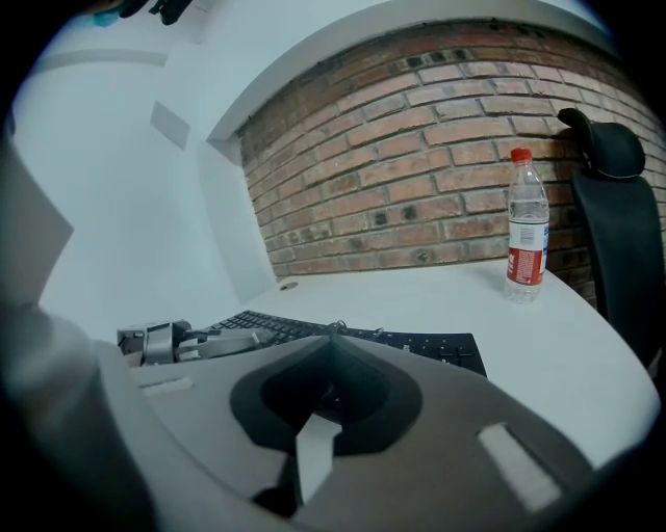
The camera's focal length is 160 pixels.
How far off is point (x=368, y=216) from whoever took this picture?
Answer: roughly 44.8 cm
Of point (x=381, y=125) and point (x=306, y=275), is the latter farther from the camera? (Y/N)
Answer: Y
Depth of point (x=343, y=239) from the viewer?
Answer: roughly 51.0 cm
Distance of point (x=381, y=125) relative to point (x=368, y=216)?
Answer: roughly 26.6 cm
